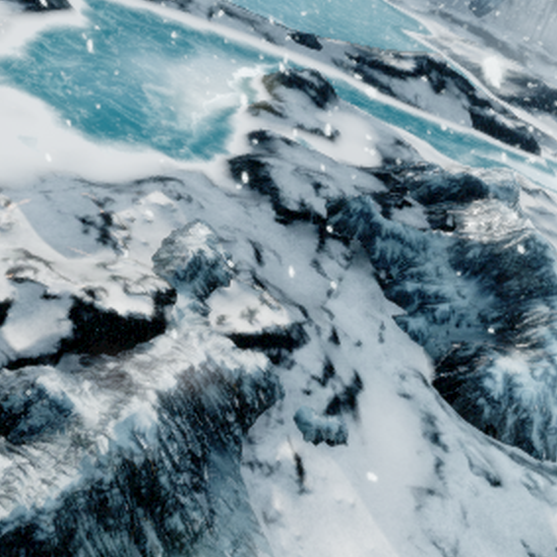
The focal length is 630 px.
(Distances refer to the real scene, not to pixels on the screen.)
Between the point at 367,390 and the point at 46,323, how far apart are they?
2848 mm

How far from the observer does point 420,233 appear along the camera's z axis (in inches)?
295

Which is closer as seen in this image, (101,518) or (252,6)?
(101,518)

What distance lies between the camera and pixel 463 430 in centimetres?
581

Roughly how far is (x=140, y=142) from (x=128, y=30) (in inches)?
163

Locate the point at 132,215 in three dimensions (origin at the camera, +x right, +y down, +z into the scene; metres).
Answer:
(-1.37, -0.60, 5.71)

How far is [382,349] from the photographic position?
20.4ft

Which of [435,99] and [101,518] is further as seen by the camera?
[435,99]

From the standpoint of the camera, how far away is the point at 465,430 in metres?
5.82

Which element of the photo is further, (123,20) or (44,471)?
(123,20)

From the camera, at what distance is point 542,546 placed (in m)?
5.16

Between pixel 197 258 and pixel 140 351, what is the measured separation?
1.29 metres

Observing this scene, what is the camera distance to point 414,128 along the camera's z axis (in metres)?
13.7

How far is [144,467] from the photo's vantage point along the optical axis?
3.53 m

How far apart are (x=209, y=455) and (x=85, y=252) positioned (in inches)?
76.6

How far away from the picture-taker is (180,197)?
6.37m

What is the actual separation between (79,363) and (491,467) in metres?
3.42

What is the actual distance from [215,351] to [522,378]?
10.1 ft

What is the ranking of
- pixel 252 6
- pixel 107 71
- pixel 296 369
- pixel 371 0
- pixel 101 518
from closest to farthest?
pixel 101 518 < pixel 296 369 < pixel 107 71 < pixel 252 6 < pixel 371 0

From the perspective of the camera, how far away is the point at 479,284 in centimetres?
715

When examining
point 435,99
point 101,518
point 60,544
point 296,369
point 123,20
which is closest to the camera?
point 60,544

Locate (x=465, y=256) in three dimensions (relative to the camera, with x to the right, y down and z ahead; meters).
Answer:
(2.00, -0.29, 7.27)

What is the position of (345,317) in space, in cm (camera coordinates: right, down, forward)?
(60, 34, 624)
